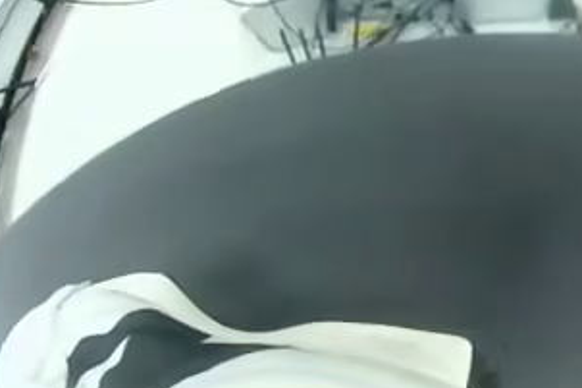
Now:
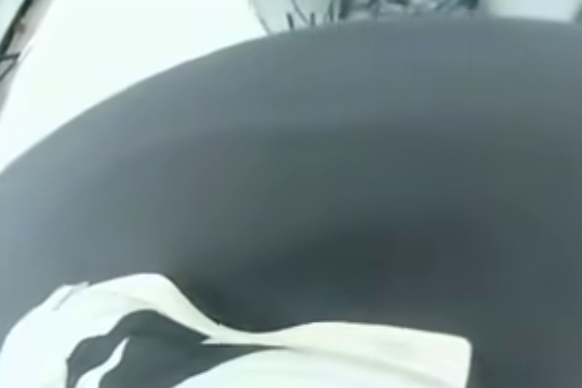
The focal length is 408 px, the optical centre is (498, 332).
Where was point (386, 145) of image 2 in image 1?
[292, 163]
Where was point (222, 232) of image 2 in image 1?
[197, 233]
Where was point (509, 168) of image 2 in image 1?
[372, 166]
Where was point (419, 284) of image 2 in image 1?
[312, 256]
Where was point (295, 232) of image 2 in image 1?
[240, 229]
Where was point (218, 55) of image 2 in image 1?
[188, 107]
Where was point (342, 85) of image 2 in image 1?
[265, 123]
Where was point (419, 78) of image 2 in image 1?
[313, 109]
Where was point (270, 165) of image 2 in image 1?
[224, 185]
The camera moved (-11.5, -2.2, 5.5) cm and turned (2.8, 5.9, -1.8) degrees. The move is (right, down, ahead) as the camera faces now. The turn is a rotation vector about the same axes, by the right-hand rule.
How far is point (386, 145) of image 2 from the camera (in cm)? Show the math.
Match in image 1: (292, 163)
Lens distortion: too large to triangulate
Estimated depth ≈ 18.6 cm
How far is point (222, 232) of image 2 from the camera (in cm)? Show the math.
Match in image 1: (197, 233)
Lens distortion: too large to triangulate
Estimated depth ≈ 17.6 cm
